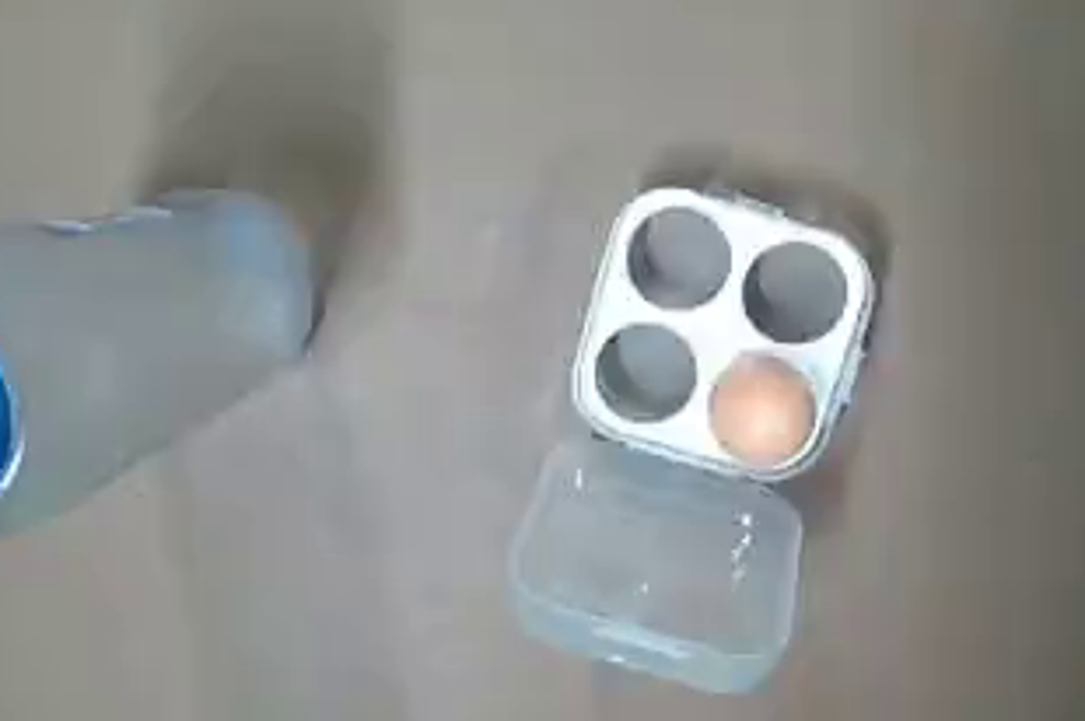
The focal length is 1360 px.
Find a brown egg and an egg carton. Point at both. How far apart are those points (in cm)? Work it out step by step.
Brown egg: at (764, 400), depth ≈ 51.5 cm
Egg carton: at (715, 278), depth ≈ 53.3 cm
Gap in the image plane ≈ 5.2 cm
Depth gap = 53.3 - 51.5 = 1.8 cm
Straight-line distance = √(gap in the image plane² + depth gap²) = √(5.2² + 1.8²) = 5.5 cm
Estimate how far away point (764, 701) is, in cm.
60.1
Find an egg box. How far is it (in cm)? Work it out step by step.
Position in the image: (656, 554)
Opposite edges: (630, 665), (762, 204)
Span in the image = √((762 - 630)² + (665 - 204)²) = 480 px
Real span ≈ 18.1 cm
Depth = focal length × real span / span in the image = 1360 × 18.1 / 480 = 51.3 cm
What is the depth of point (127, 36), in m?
0.546
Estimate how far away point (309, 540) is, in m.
0.597
